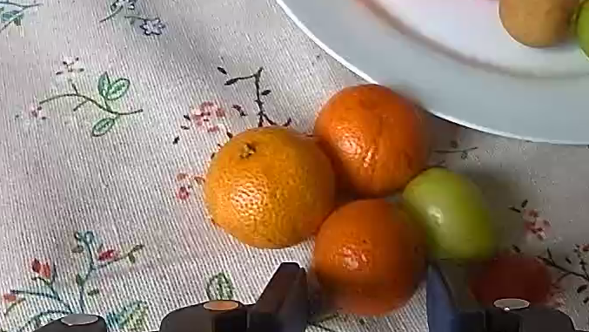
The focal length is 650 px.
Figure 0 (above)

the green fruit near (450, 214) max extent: 2.9 cm
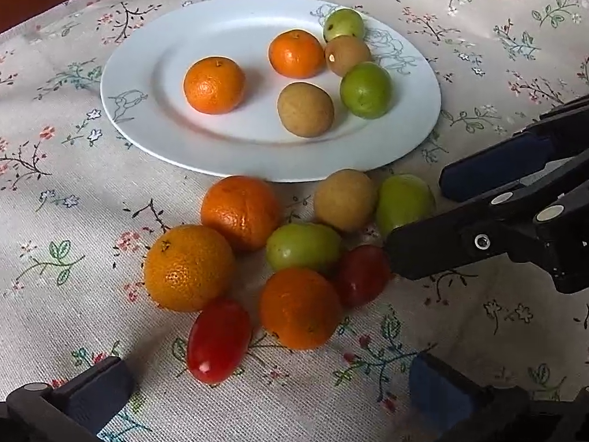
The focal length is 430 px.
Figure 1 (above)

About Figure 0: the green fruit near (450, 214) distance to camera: 17.1 cm
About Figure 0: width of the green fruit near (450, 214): 1.9 cm
